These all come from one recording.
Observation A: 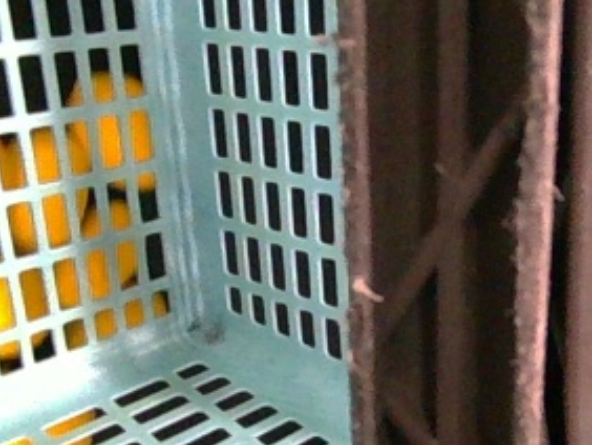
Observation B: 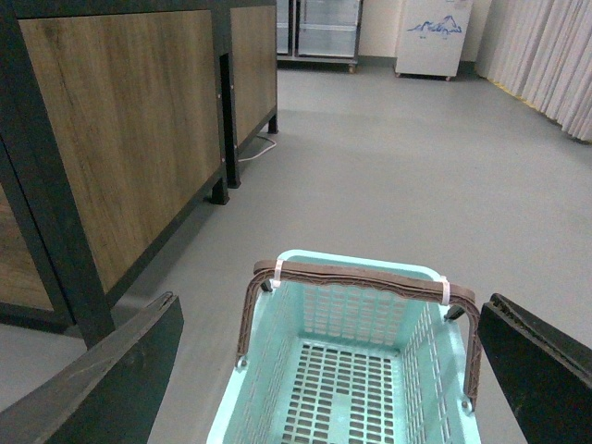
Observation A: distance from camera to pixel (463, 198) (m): 0.07
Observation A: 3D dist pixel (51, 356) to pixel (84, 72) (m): 0.12
